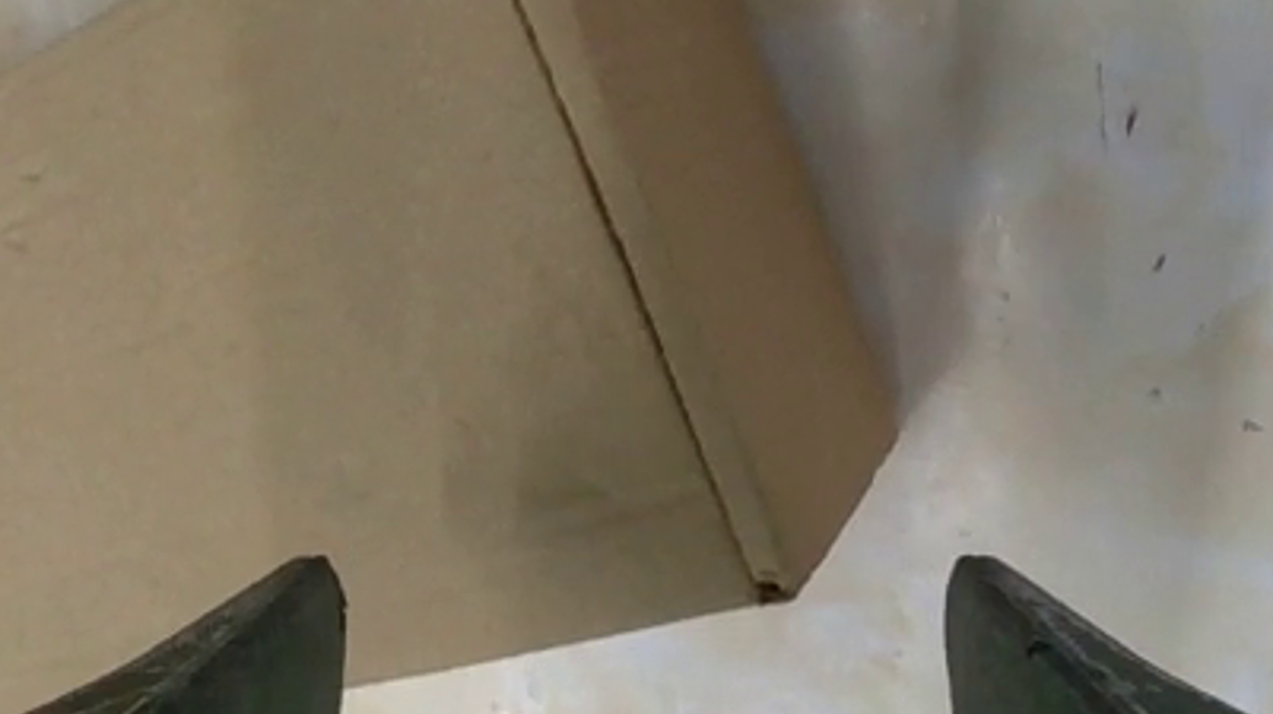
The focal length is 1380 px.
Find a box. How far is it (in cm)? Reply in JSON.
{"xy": [338, 277], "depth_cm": 16.2}
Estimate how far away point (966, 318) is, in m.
0.190
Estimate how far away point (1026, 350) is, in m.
0.188
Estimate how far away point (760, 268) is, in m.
0.168
